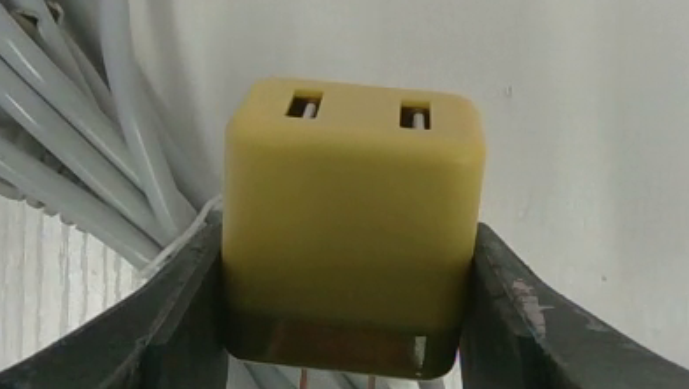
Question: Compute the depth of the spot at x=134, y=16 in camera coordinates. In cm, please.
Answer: Approximately 20.6 centimetres.

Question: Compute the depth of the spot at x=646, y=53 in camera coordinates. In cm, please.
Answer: Approximately 22.7 centimetres.

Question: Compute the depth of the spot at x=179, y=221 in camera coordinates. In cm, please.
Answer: Approximately 18.1 centimetres.

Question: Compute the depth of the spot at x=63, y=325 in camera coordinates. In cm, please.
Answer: Approximately 20.6 centimetres.

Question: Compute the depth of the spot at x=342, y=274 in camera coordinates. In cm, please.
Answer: Approximately 12.0 centimetres.

